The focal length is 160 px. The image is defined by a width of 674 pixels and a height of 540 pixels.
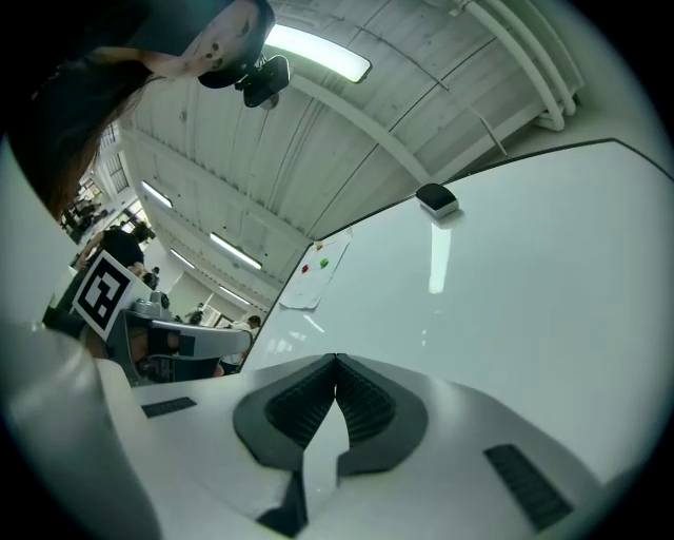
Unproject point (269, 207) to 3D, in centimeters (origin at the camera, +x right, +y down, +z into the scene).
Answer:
(-99.1, -97.8, 212.7)

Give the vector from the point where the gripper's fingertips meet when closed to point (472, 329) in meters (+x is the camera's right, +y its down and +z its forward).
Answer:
(0.156, 0.008, 0.031)

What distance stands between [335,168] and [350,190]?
0.931ft

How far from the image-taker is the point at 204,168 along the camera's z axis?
1.789 metres

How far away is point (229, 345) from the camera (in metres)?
0.136

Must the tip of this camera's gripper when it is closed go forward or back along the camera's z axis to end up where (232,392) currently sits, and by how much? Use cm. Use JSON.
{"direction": "back", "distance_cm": 5.4}

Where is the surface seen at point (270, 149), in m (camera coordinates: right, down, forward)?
(-0.746, -1.399, 1.437)

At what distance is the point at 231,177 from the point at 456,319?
2792 mm

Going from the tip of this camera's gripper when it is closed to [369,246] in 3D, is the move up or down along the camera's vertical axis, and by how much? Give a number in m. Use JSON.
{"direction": "up", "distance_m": 0.121}

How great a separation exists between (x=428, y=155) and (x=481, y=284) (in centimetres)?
155.0

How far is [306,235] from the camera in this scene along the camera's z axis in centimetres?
236.6

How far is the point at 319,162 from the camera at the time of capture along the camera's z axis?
145.8 centimetres

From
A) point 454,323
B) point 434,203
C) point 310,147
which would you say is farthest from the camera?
point 310,147

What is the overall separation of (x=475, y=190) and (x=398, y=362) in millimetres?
376

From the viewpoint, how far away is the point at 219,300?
4945mm

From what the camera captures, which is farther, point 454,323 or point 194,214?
point 194,214

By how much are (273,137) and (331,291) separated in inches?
74.79

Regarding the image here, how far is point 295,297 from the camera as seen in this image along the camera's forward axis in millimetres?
451

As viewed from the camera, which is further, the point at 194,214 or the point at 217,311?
the point at 217,311

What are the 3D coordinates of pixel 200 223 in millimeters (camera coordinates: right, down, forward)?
(-3158, -1182, 2932)

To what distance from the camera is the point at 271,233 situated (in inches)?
100.15

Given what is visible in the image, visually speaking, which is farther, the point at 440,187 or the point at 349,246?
the point at 349,246

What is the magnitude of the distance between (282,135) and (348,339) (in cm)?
194.8

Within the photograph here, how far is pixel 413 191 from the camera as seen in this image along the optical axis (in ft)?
4.210

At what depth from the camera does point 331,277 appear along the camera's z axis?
0.399 m

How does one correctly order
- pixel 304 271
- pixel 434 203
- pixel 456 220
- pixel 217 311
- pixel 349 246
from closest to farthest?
1. pixel 456 220
2. pixel 434 203
3. pixel 349 246
4. pixel 304 271
5. pixel 217 311

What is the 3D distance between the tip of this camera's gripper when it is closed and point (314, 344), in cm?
19.4
